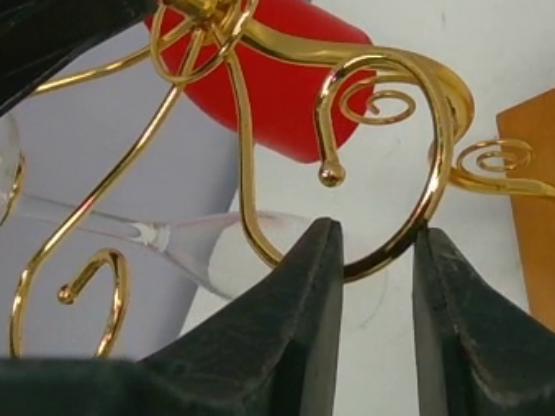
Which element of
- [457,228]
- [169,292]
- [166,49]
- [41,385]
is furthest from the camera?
[169,292]

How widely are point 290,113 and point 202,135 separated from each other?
0.38 meters

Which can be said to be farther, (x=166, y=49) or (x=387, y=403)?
(x=387, y=403)

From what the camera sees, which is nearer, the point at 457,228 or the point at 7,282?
the point at 457,228

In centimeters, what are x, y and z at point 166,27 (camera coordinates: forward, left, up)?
(26.4, 4.0, 6.6)

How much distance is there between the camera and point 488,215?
0.51 metres

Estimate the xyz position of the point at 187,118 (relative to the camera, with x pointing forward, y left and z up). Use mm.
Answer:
(722, 86, 89)

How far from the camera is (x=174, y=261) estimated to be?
0.33 meters

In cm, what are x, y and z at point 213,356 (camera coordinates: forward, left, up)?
(8.2, 0.7, -1.6)

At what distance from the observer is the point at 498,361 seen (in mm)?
76

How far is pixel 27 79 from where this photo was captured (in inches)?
8.95

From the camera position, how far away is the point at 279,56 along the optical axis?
247 mm

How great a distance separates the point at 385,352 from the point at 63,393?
530 millimetres

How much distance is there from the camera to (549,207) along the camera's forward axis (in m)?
0.45

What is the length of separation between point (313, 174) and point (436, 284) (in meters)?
0.56

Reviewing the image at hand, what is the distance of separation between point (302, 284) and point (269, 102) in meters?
0.27

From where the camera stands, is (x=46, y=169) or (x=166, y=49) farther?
(x=46, y=169)

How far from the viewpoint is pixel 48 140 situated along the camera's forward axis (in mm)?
649

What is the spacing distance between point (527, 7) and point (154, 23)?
1.255 feet

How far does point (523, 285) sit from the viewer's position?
47.0cm

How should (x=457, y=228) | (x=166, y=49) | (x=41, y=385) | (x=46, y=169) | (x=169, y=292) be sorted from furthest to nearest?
(x=169, y=292)
(x=46, y=169)
(x=457, y=228)
(x=166, y=49)
(x=41, y=385)

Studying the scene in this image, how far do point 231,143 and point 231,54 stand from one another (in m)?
0.51

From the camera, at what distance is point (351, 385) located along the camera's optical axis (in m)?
0.56
